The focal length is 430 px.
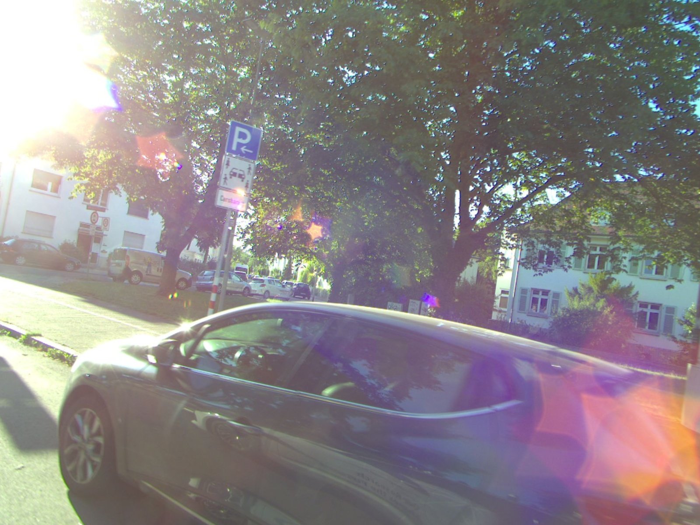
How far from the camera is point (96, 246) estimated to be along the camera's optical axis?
107ft

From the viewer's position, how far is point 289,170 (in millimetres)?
10673

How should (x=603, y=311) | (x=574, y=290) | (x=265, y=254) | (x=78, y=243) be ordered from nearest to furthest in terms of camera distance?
(x=265, y=254) → (x=603, y=311) → (x=574, y=290) → (x=78, y=243)

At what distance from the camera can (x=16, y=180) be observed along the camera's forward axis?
28.2 m

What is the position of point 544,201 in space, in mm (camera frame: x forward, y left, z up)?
(14461, -6519, 1951)

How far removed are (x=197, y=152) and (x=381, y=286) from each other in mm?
20241

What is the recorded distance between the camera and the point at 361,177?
31.4 ft

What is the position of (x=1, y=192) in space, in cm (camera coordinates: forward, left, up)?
(2789, 2226, 430)

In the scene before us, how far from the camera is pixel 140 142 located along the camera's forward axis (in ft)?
40.4

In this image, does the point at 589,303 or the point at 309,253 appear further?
the point at 589,303

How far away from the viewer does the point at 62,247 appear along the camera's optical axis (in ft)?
97.4

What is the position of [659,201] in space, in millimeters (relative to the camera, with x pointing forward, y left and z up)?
(10639, -7630, 1432)

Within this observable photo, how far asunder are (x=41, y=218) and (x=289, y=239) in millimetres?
19833

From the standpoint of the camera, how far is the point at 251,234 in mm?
25619

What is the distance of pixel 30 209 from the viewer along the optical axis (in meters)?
29.0

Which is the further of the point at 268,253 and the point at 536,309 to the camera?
the point at 536,309

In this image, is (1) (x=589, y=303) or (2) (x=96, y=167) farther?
(1) (x=589, y=303)

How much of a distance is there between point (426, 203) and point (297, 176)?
3.23 m

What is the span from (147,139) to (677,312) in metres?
29.7

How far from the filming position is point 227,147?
5.53 m

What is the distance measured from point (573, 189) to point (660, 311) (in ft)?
84.5

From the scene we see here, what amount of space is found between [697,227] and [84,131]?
17125 millimetres

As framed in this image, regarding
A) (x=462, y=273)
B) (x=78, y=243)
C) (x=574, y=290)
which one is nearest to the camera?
(x=462, y=273)
